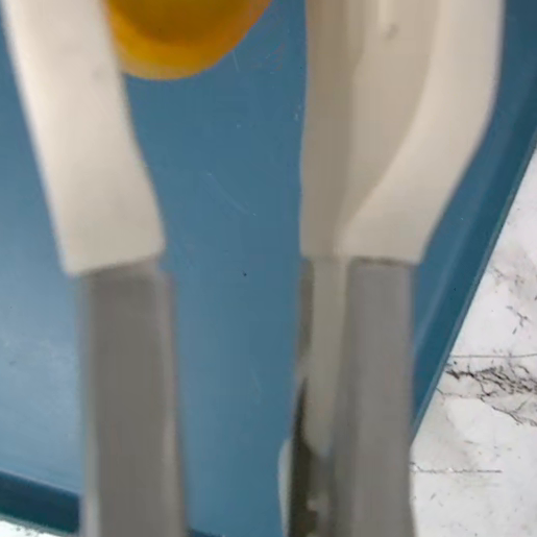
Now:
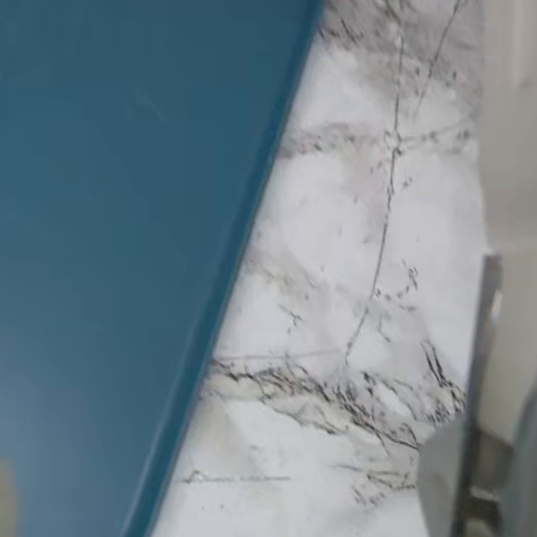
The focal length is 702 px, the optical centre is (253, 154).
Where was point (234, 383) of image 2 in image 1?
[454, 380]
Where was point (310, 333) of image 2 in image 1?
[535, 334]
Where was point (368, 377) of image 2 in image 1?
out of view
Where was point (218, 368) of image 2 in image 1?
[442, 365]
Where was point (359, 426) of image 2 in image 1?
out of view
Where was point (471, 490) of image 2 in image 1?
on the gripper
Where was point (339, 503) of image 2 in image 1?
out of view
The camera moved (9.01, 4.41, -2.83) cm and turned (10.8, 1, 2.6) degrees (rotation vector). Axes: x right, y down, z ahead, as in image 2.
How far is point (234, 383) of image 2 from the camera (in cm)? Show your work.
In image 1: (454, 380)
Lens distortion: small, but non-square pixels can throw off triangulation
Depth ≈ 29.2 cm
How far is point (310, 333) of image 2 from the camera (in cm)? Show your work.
In image 1: (535, 334)
Lens distortion: small, but non-square pixels can throw off triangulation
Depth ≈ 29.8 cm
